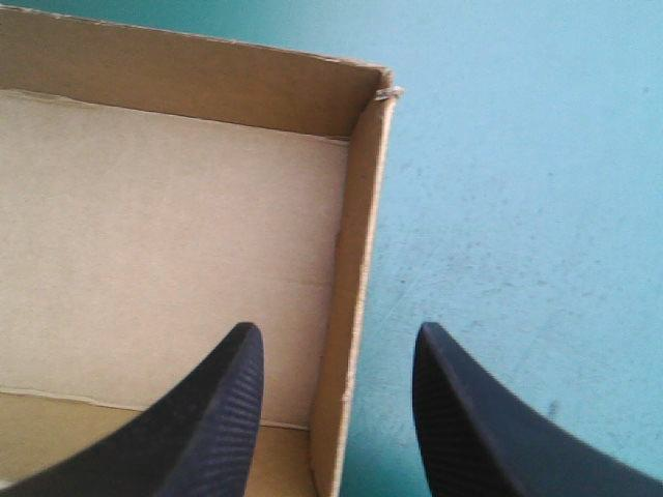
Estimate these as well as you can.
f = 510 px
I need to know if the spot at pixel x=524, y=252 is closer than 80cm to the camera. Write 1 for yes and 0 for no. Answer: 1
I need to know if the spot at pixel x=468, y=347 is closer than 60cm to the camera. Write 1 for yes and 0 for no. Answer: 1
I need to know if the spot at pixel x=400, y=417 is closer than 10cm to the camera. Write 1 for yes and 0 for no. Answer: 0
